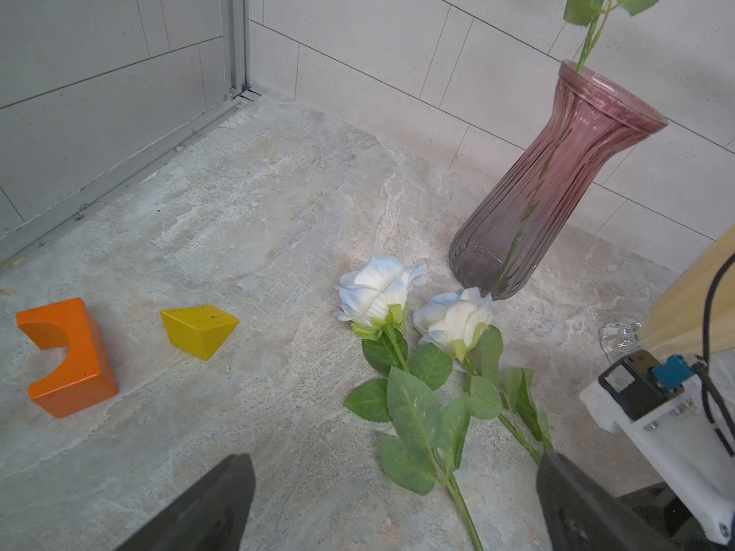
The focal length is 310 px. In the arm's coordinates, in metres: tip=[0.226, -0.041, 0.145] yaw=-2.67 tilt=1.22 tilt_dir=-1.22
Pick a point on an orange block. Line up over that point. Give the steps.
Orange block: at (69, 358)
Going straight down, the gripper lands at: (325, 521)
Offset right in the picture ≈ -0.165 m
Offset up in the picture ≈ 0.065 m
Picture right, in the arm's axes = (cos(yaw), sin(yaw)) = (cos(-2.67), sin(-2.67)) = (-0.891, -0.454)
Picture up, in the arm's axes = (-sin(yaw), cos(yaw)) = (0.454, -0.891)
Move = offset right * picture right + offset up * picture up = -0.165 * (-0.891, -0.454) + 0.065 * (0.454, -0.891) = (0.177, 0.017) m
Target = tip + move = (0.226, -0.041) + (0.177, 0.017) = (0.403, -0.024) m
Length of the move = sqrt(0.177^2 + 0.017^2) = 0.178 m
Lined up to begin with (within 0.02 m)? 0.178 >= 0.02, so no
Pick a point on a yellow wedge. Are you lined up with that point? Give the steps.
Yellow wedge: at (200, 330)
Going straight down, the gripper lands at: (325, 521)
Offset right in the picture ≈ -0.104 m
Offset up in the picture ≈ 0.091 m
Picture right, in the arm's axes = (cos(yaw), sin(yaw)) = (cos(-2.67), sin(-2.67)) = (-0.891, -0.454)
Picture up, in the arm's axes = (-sin(yaw), cos(yaw)) = (0.454, -0.891)
Move = offset right * picture right + offset up * picture up = -0.104 * (-0.891, -0.454) + 0.091 * (0.454, -0.891) = (0.134, -0.034) m
Target = tip + move = (0.226, -0.041) + (0.134, -0.034) = (0.360, -0.075) m
Length of the move = sqrt(0.134^2 + (-0.034)^2) = 0.138 m
Lined up (within 0.02 m)? 0.138 >= 0.02, so no
